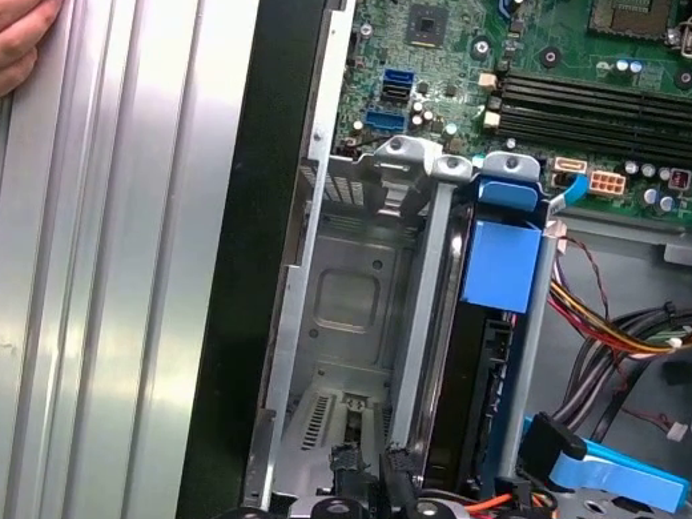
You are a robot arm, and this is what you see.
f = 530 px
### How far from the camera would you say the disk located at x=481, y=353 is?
The distance from the camera to the disk located at x=481, y=353 is 0.171 m.

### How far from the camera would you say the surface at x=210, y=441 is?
The distance from the camera to the surface at x=210, y=441 is 0.153 m.

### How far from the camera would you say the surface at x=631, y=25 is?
The distance from the camera to the surface at x=631, y=25 is 0.304 m.

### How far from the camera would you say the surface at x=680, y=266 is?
The distance from the camera to the surface at x=680, y=266 is 0.314 m.

